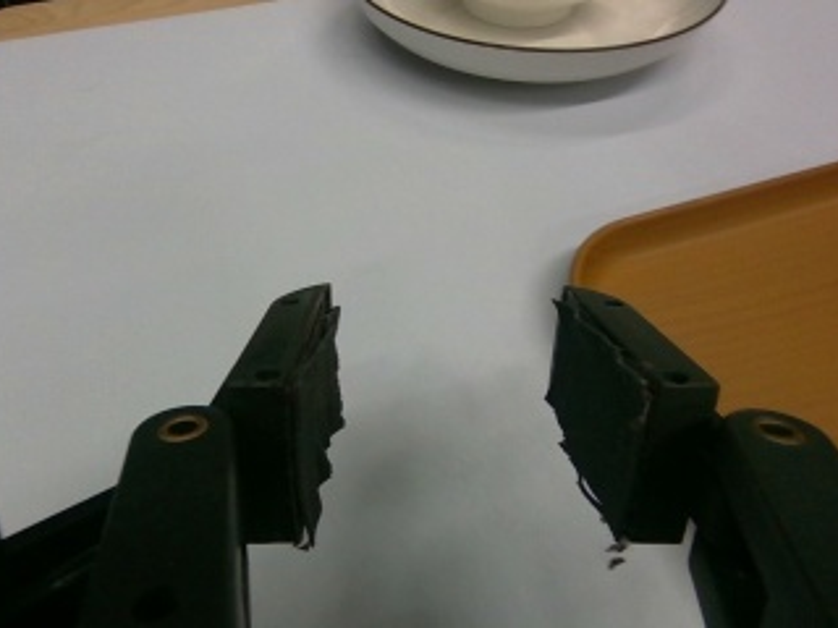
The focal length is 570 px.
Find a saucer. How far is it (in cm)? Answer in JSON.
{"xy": [488, 45], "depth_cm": 22.2}
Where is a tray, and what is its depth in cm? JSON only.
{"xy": [784, 273], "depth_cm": 18.7}
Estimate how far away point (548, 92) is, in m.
0.259
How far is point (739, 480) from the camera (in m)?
0.063
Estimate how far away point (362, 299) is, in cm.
18.5
